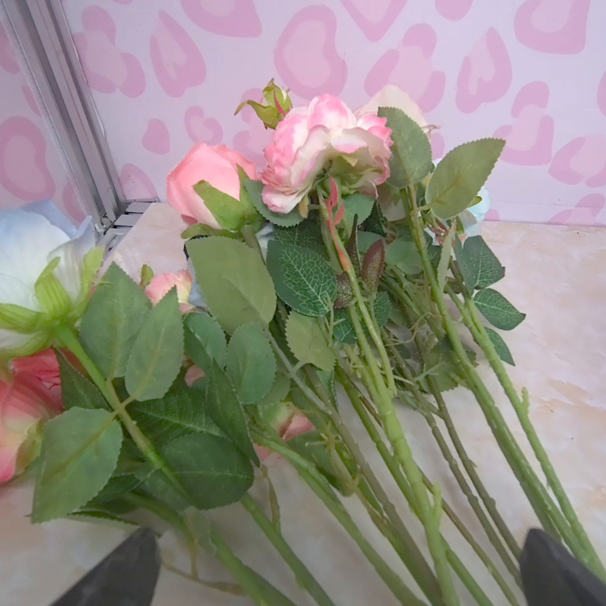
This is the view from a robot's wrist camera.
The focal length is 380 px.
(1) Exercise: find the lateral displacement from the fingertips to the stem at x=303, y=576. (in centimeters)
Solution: 1.5cm to the left
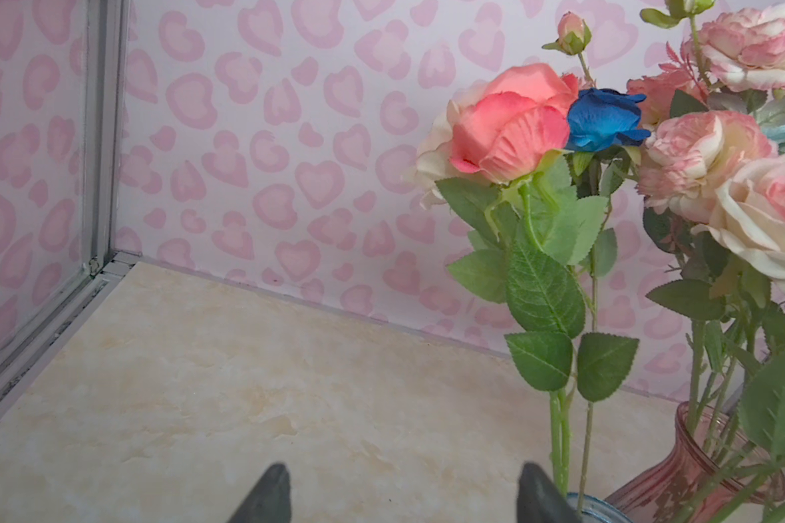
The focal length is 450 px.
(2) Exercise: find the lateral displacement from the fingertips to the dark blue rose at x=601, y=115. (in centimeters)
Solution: 12.2cm to the right
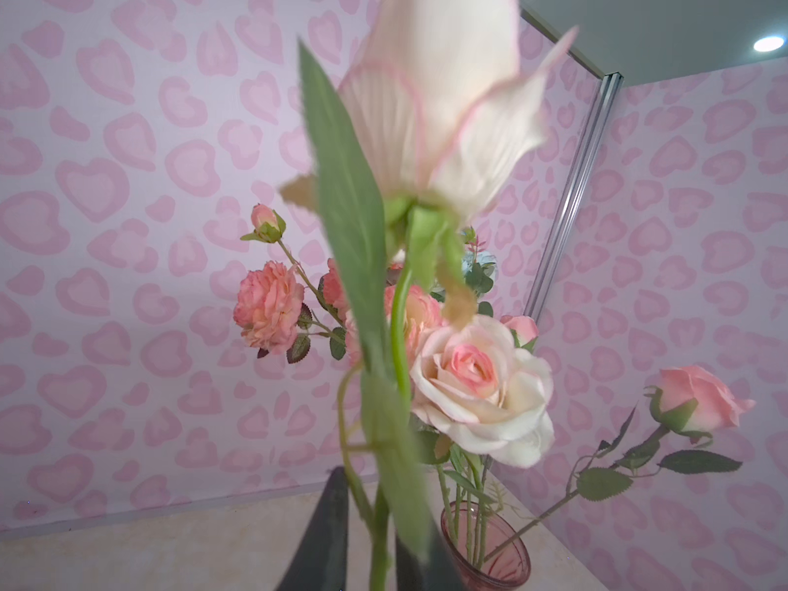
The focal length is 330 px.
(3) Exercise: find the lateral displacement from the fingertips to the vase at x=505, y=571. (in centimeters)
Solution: 14.4cm to the right
